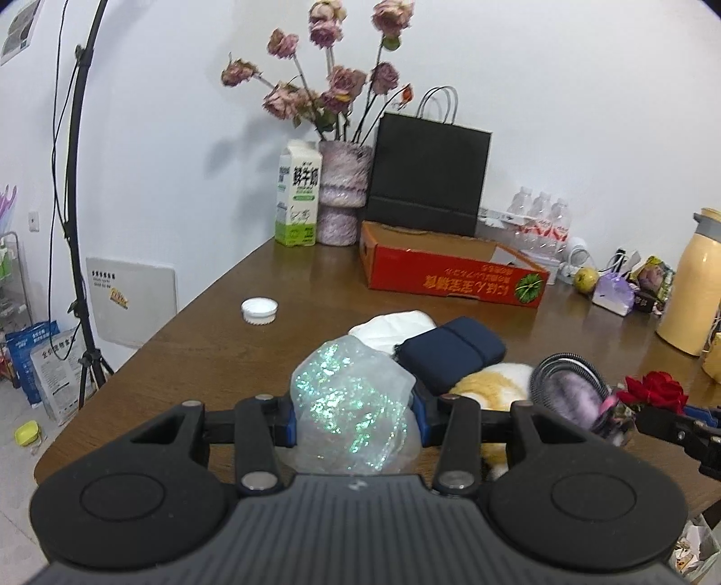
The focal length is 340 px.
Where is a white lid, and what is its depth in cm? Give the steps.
Location: (259, 307)
Endpoints: (241, 307), (277, 307)
Size in pixels = 277 − 241 = 36 px
True size ≈ 4.3 cm
Depth = focal length × true size / size in pixels = 340 × 4.3 / 36 = 40.6 cm
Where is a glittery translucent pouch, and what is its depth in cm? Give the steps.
Location: (349, 393)
Endpoints: (293, 404), (407, 405)
Size in pixels = √((407 − 293)² + (405 − 404)²) = 114 px
True size ≈ 4.1 cm
Depth = focal length × true size / size in pixels = 340 × 4.1 / 114 = 12.2 cm
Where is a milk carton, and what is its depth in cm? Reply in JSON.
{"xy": [298, 171], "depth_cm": 67.6}
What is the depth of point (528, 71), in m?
0.69
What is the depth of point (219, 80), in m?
0.73
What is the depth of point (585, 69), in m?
0.65
